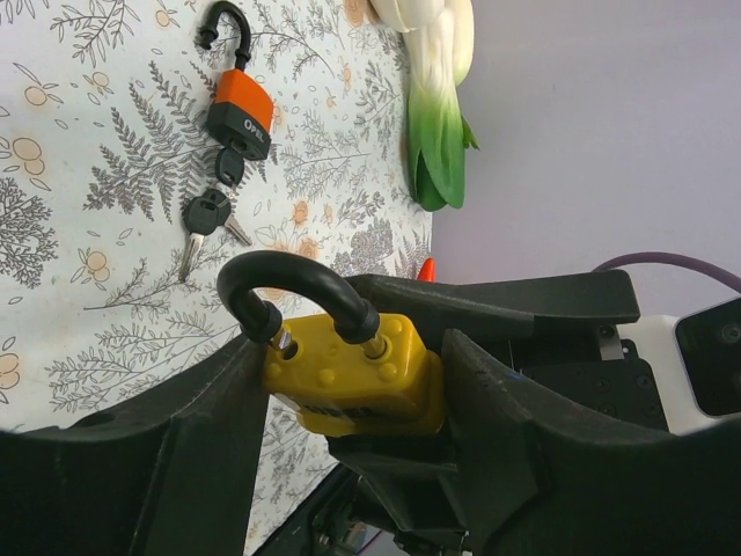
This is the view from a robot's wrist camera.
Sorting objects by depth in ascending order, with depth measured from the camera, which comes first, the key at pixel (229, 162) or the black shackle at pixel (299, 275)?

The black shackle.

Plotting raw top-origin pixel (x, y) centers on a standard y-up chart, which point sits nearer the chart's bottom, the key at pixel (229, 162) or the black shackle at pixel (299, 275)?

The key.

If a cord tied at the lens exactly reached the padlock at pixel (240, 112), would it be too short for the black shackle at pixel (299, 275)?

No.

